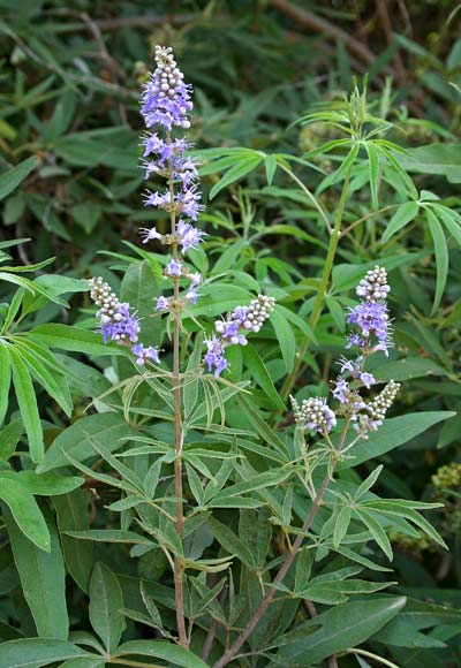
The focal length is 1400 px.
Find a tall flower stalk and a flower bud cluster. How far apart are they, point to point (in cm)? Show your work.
Tall flower stalk: at (178, 272), depth: about 80.2 cm
Flower bud cluster: at (173, 168), depth: about 80.5 cm
Difference across the image: about 6.0 cm
Depth difference = 80.5 - 80.2 = 0.3 cm
Straight-line distance = sqrt(difference across the image^2 + depth difference^2) = sqrt(6.0^2 + 0.3^2) = 6.0 cm
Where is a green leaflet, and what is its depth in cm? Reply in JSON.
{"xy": [42, 578], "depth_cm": 85.4}
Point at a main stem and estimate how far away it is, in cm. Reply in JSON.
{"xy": [176, 423], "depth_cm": 81.8}
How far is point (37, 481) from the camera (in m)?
0.859
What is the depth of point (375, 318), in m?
0.820
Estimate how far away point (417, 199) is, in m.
1.005
